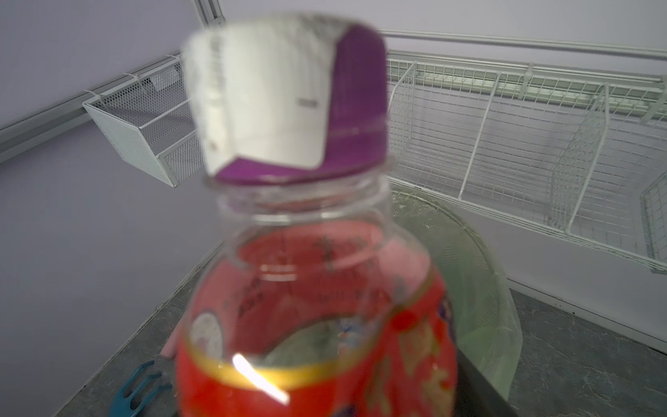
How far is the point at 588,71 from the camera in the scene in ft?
0.987

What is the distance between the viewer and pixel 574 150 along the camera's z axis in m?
0.334

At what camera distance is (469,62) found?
356mm

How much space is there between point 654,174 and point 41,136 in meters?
0.835

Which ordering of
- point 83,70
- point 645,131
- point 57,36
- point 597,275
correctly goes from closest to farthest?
point 645,131 → point 57,36 → point 83,70 → point 597,275

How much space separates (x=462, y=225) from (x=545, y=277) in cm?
35.4

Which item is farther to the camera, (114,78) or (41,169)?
(114,78)

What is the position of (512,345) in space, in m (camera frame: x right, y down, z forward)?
(0.154, 0.110, 0.224)

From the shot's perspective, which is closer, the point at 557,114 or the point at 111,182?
the point at 557,114

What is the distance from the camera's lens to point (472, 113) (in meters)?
0.405

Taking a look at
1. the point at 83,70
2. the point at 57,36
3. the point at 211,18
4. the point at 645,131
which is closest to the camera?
the point at 645,131

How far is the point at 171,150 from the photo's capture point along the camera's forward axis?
414 millimetres

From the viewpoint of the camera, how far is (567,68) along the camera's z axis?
1.013 ft

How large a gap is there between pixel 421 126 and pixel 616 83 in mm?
238

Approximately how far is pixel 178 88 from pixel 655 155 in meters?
0.748

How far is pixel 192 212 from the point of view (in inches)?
25.84

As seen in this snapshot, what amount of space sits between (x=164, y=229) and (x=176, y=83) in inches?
11.41

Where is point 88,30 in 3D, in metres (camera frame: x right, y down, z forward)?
(-0.372, -0.254, 0.425)

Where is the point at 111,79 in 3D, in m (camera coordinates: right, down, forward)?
(-0.370, -0.201, 0.464)

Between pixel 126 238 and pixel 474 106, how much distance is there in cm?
66.9

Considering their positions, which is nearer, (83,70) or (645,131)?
(645,131)

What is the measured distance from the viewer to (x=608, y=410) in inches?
16.02

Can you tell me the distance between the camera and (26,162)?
405 millimetres
